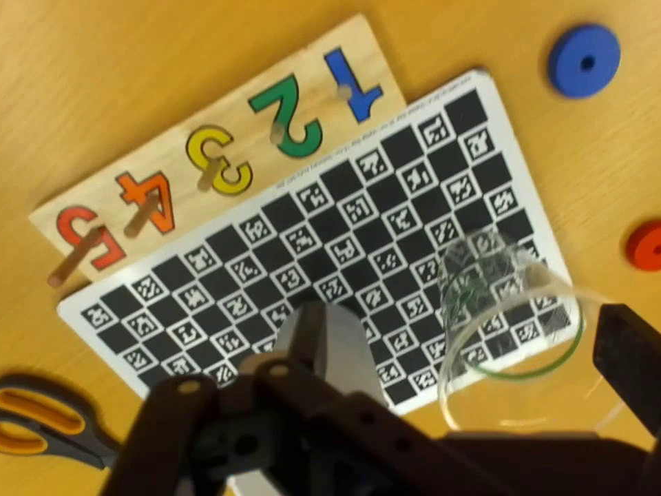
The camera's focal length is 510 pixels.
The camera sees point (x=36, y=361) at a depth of 14.2 in.
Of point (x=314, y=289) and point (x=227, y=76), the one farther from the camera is point (x=314, y=289).
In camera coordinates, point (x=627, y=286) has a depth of 14.0 in.
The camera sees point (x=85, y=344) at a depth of 14.0 in.
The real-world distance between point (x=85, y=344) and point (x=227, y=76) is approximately 8.2 in.
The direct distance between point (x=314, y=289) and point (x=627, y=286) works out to 9.0 in.
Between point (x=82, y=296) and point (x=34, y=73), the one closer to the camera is point (x=34, y=73).
